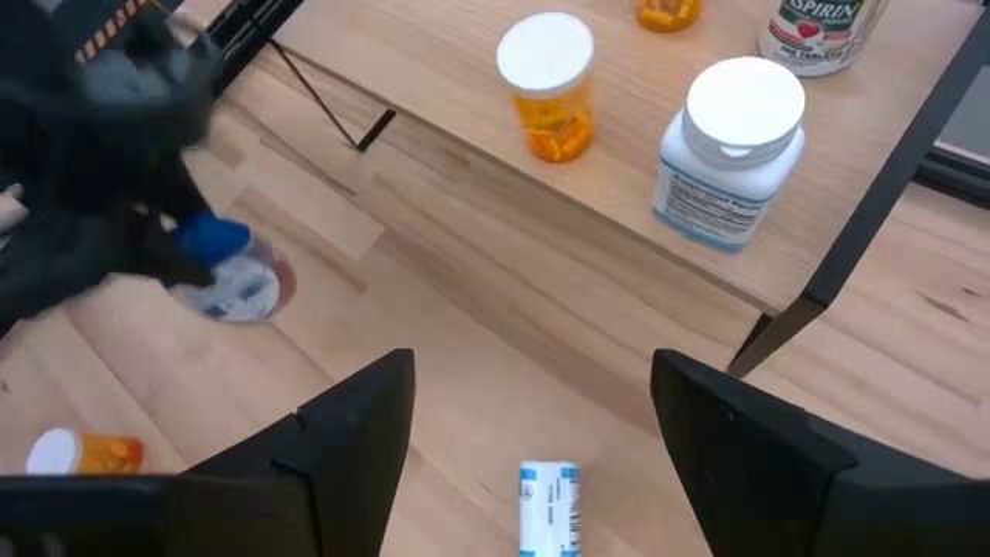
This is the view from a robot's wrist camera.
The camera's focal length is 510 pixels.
how far from the white cap seen at <545, 56> are the gripper tips right now
A rough figure will do.
Close to 17 cm.
How far do the fingertips need to slide left or right to match up with the white bottle seen at <733, 138>? A rough figure will do.
Something like 7 cm right.
Distance the end effector must still advance to draw even with the white bottle seen at <733, 138>? A rough figure will do.
9 cm or so.
Estimate the vertical offset, in the gripper's own frame, from the end-effector axis to the white bottle seen at <733, 138>. A rough figure will do.
You need 4 cm up.
